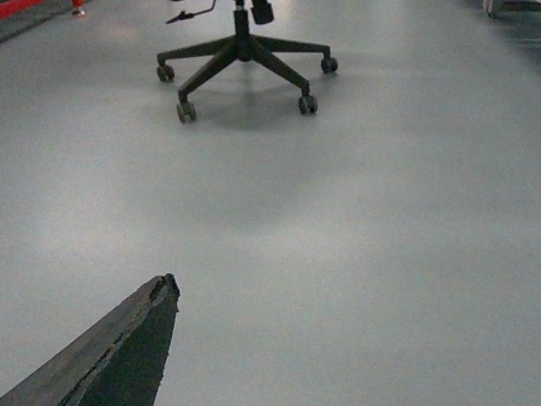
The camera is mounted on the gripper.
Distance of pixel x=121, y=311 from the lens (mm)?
About 93 mm
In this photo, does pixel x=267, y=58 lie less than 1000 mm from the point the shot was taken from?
No
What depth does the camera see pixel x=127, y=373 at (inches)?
About 3.5 in
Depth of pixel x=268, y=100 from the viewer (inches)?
About 66.0 in
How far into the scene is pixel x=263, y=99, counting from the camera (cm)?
About 168.8 cm
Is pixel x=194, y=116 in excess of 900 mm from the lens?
Yes
